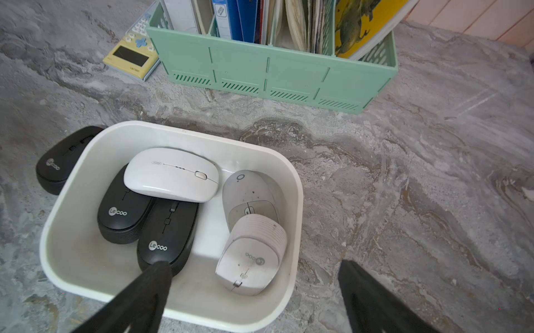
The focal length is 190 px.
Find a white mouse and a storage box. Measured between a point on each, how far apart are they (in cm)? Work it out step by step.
White mouse: pixel (165, 172), depth ≈ 22.5 cm
Storage box: pixel (91, 267), depth ≈ 19.3 cm
Offset across the image ≈ 10.9 cm
Depth offset = 22.5 - 19.3 = 3.2 cm
Distance = √(offset across the image² + depth offset²) = √(10.9² + 3.2²) = 11.4 cm
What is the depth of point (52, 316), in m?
0.212
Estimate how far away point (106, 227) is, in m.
0.213
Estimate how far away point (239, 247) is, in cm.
18.7
